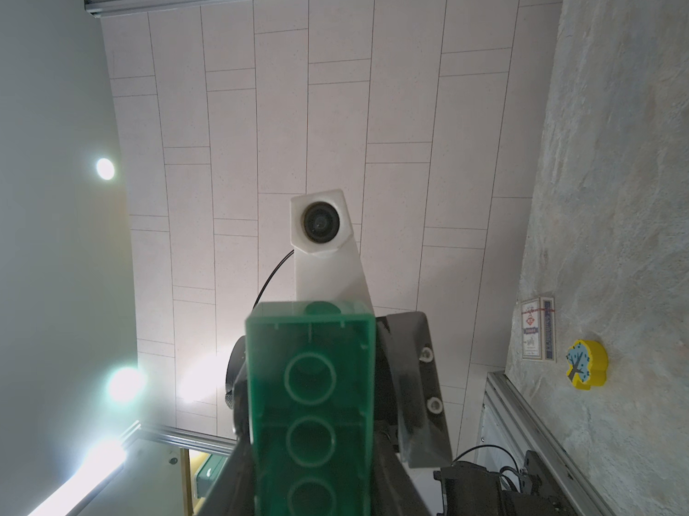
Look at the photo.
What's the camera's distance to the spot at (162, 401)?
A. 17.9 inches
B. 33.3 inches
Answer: B. 33.3 inches
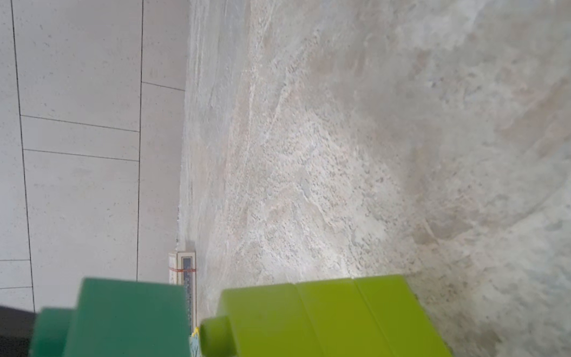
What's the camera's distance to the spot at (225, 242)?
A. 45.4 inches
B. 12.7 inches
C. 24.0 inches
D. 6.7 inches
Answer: B. 12.7 inches
